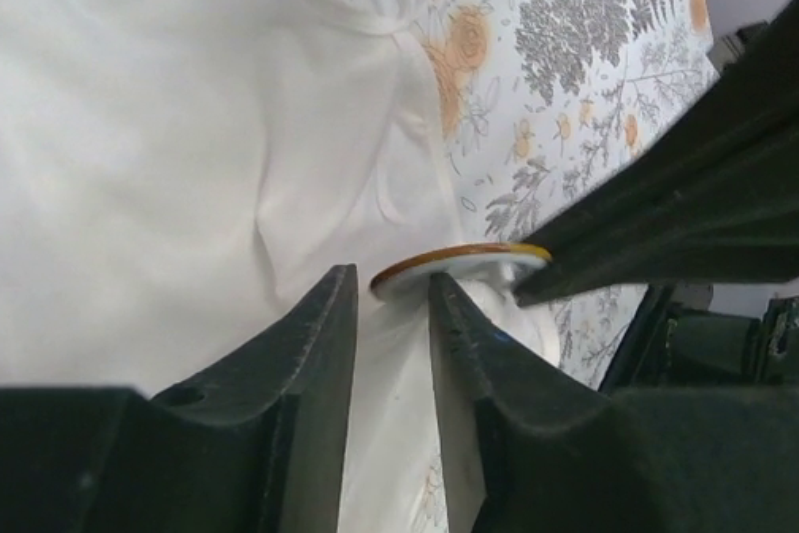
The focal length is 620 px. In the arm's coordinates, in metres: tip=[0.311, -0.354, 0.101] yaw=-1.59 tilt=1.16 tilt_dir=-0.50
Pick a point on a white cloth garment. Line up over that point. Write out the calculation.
White cloth garment: pixel (149, 148)
Going straight down, the gripper lands at: (390, 284)
Error right in the picture ~ -0.026 m
Error up in the picture ~ 0.039 m
Picture right, in the arm's axes = (cos(yaw), sin(yaw)) = (cos(-1.59), sin(-1.59)) = (-0.019, -1.000)
Picture up, in the arm's axes = (-sin(yaw), cos(yaw)) = (1.000, -0.019)
Move = error right * picture right + error up * picture up = -0.026 * (-0.019, -1.000) + 0.039 * (1.000, -0.019) = (0.039, 0.025) m
Goal = tip + move = (0.311, -0.354) + (0.039, 0.025) = (0.350, -0.329) m
Length of the move = sqrt(0.039**2 + 0.025**2) = 0.046 m
Lined up before the move (within 0.02 m)? 0.046 >= 0.02, so no
